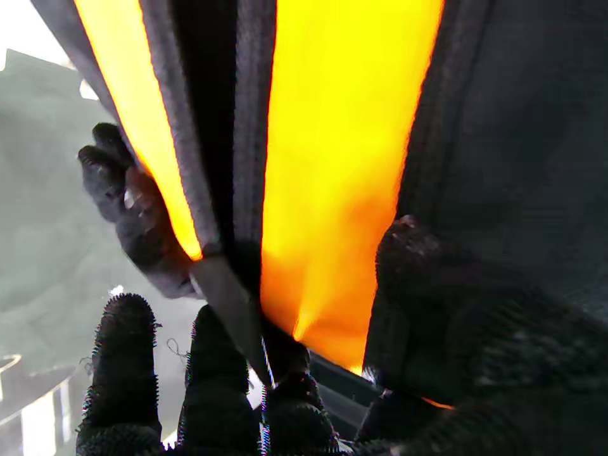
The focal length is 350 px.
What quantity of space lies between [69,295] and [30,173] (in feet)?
0.734

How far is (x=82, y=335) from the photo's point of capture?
0.644 m

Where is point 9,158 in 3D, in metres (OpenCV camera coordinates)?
(-0.463, -0.109, 0.524)

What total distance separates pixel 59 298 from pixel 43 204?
0.168m

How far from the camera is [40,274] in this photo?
569 mm

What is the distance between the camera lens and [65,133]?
602mm

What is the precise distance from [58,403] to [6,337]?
172 millimetres

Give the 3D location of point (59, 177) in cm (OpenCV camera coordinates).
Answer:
(-43.3, -9.0, 59.7)

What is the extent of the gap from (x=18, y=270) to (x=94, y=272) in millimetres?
137

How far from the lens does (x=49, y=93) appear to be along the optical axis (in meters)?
0.573

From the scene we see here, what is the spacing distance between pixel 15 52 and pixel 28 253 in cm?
31.8

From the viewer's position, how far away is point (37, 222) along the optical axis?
0.562 m

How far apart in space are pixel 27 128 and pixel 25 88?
63 mm

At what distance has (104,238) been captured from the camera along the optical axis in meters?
0.682

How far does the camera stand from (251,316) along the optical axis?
0.366 ft

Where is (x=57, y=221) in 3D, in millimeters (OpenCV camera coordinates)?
(-435, -12, 593)

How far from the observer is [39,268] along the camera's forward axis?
56.7 centimetres

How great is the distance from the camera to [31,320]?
55.7 centimetres
